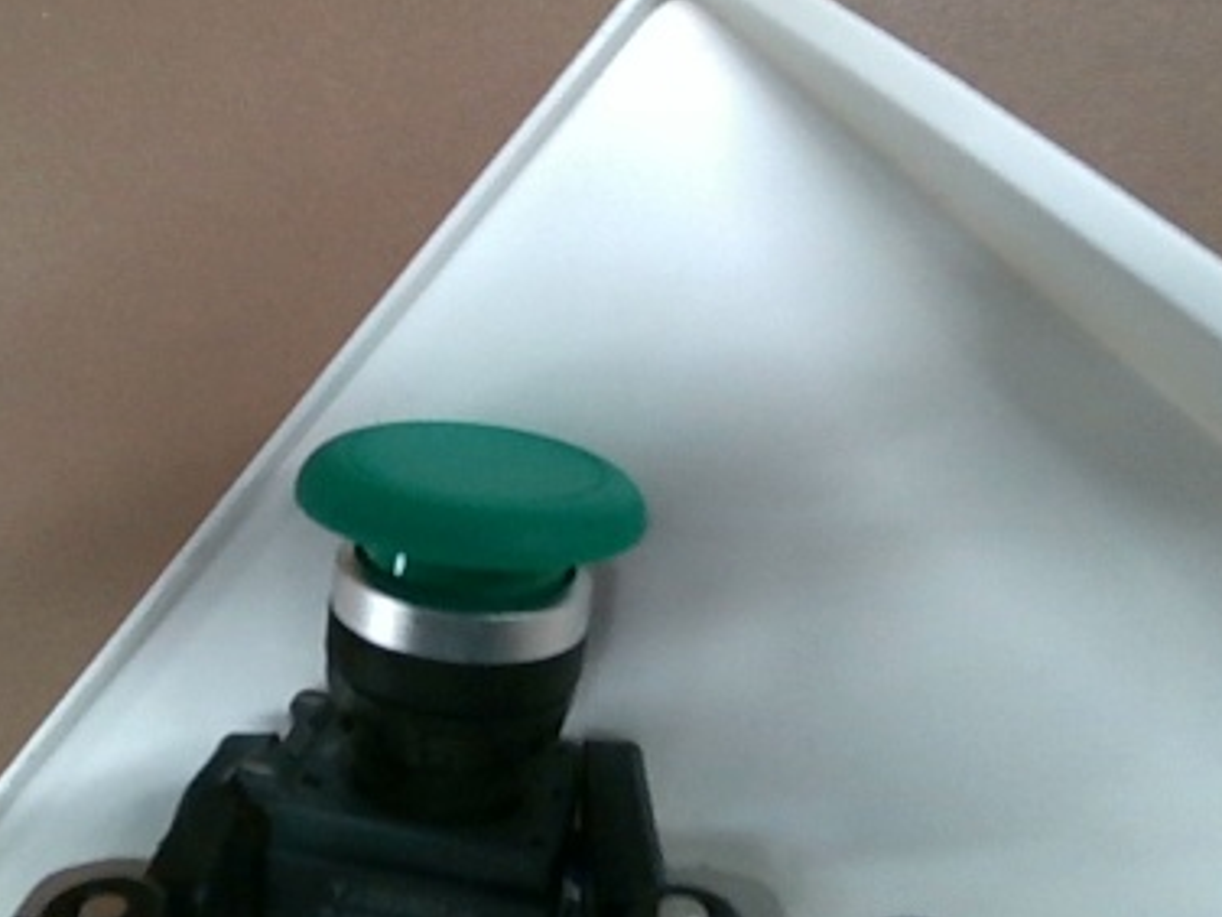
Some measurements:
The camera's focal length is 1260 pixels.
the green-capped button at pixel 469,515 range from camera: 14 cm
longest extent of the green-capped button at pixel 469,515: 4 cm
